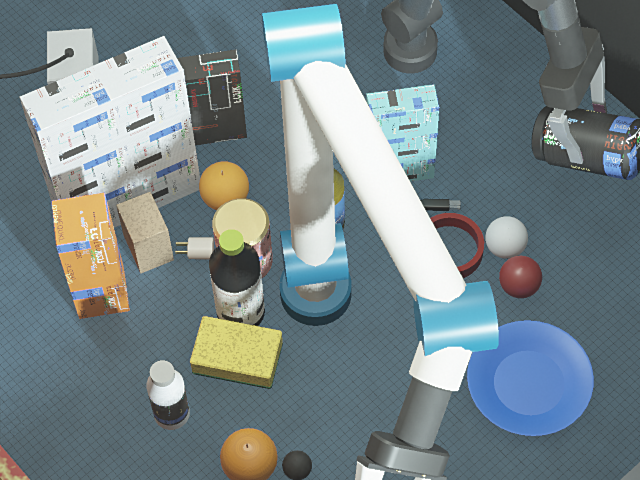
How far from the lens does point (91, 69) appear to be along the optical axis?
2195 mm

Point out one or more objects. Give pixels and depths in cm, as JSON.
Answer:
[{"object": "ball", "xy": [520, 277], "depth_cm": 231.6}]

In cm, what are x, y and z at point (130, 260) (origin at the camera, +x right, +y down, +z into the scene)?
(-25.6, 2.8, 240.0)

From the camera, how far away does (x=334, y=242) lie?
7.307ft

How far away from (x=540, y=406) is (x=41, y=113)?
0.734 meters

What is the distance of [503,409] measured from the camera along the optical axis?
2.278 meters

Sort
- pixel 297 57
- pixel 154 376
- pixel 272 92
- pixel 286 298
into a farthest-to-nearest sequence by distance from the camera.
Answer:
1. pixel 272 92
2. pixel 286 298
3. pixel 154 376
4. pixel 297 57

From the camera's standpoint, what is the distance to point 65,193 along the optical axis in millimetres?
2296

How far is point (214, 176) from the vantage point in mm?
2389

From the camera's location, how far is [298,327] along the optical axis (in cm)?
234.7

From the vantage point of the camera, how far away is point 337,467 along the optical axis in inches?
88.67

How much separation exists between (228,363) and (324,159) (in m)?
0.379

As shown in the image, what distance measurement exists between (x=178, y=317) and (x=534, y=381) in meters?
0.476

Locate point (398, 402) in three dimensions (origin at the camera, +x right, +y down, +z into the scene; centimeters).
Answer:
(10.1, 21.0, 229.3)

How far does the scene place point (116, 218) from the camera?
2.407 metres

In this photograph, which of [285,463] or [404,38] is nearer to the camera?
[285,463]

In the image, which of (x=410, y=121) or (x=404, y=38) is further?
(x=404, y=38)

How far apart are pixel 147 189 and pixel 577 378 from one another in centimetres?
62.3
